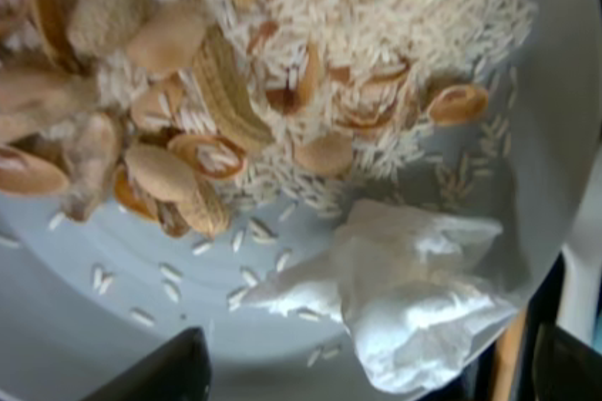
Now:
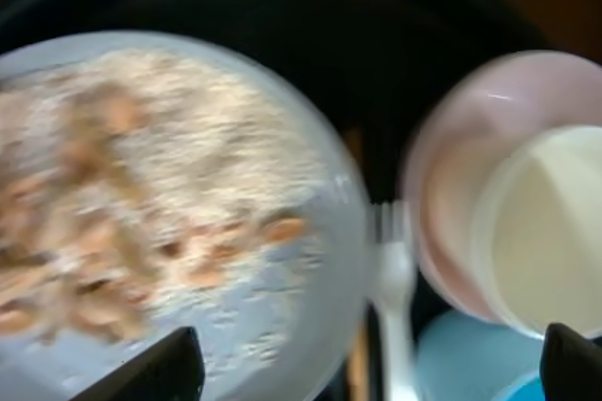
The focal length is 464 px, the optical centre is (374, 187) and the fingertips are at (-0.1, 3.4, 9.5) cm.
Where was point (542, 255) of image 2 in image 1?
out of view
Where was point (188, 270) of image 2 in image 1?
[304, 140]
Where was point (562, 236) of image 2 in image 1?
out of view
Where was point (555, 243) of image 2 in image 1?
out of view
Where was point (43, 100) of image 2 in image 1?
out of view
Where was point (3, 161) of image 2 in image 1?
out of view
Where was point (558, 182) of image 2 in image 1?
out of view
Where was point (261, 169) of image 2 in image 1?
out of view
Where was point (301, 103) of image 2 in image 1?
out of view
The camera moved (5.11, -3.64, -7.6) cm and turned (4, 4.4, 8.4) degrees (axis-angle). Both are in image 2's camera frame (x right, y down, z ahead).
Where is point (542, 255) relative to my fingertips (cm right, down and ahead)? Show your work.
In image 1: out of view, so can't triangulate
Depth ≈ 16.9 cm
Right of the camera = (x - centre x) · depth / focal length = (542 - 374) · 16.9 / 464 = 6.1 cm
Down from the camera = (y - centre y) · depth / focal length = (255 - 187) · 16.9 / 464 = 2.5 cm
From the fingertips = (right, down, depth) - fingertips = (6.1, 2.5, 16.9) - (-0.1, 3.4, 9.5) = (6.2, -0.9, 7.4) cm
Would closing now pinch that exact spot? no
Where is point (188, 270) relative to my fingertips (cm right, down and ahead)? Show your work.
In image 1: (304, 140)
Lens distortion: small
With the camera's turn undone = (304, 140) rotated by (-4, -4.4, -8.4) degrees = (264, 185)
Shift in y = 185 - 270 = -85 px
Pixels from centre = 185 - 187 = -2 px
Depth = (focal length · move down - pixels from centre · move ahead) / shift = (464 · (-3.64) - (-2) · (-7.6)) / (-85) = (-1688.96 - 15.2) / (-85) = -1704.16 / (-85) = 20.0 cm
Right of the camera = (x - centre x) · depth / focal length = (188 - 374) · 20.0 / 464 = -8.0 cm
Down from the camera = (y - centre y) · depth / focal length = (270 - 187) · 20.0 / 464 = 3.6 cm
From the fingertips = (right, down, depth) - fingertips = (-8.0, 3.6, 20.0) - (-0.1, 3.4, 9.5) = (-7.9, 0.2, 10.5) cm
Would closing now pinch that exact spot? no
